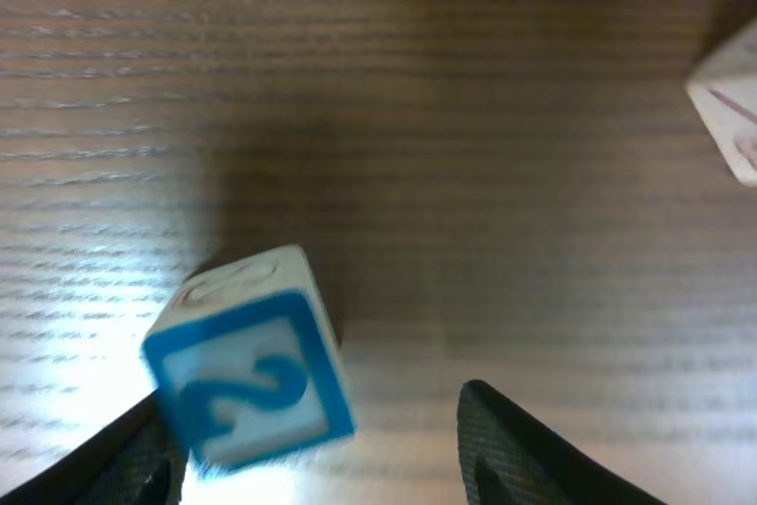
Is the fingertip distance to the block at (241, 357) shorter than 1.3 cm? (yes/no) No
